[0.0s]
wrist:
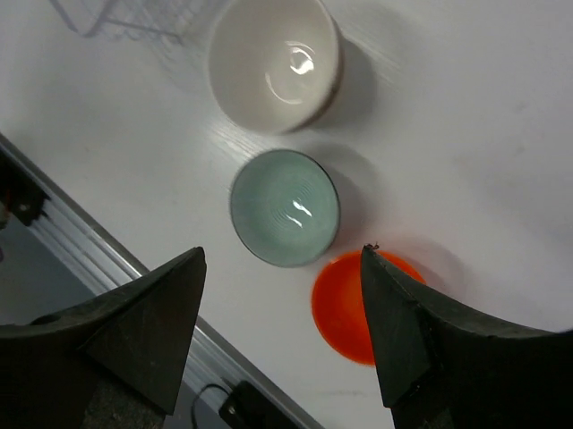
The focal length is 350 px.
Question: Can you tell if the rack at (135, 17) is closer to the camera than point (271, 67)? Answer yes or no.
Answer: no

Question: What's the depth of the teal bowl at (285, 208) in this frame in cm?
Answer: 37.1

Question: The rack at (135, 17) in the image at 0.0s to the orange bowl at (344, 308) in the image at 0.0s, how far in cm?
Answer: 42.2

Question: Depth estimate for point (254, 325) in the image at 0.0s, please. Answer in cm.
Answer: 43.6

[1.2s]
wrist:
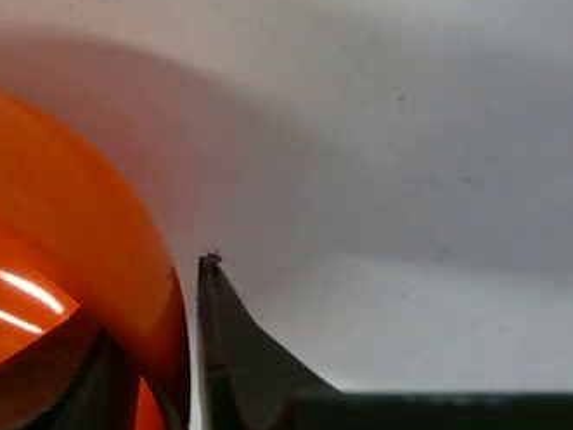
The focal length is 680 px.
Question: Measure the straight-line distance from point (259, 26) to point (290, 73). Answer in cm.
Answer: 1.1

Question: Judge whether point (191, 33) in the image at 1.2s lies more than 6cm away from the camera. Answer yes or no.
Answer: yes

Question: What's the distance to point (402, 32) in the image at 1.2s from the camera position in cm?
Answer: 12.6

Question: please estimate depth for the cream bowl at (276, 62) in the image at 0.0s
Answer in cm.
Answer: 35.4

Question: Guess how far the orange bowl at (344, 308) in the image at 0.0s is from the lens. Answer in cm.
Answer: 35.5

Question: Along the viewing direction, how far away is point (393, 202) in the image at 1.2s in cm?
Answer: 15.2

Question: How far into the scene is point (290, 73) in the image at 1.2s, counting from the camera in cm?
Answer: 13.3

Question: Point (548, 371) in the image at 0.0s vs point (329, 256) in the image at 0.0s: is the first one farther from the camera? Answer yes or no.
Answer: no

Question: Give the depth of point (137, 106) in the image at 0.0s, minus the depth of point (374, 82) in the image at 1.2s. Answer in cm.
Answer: 31.6

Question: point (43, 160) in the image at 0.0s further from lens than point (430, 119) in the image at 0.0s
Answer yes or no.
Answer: yes

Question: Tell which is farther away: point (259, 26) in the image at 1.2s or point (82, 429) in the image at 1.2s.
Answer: point (259, 26) in the image at 1.2s

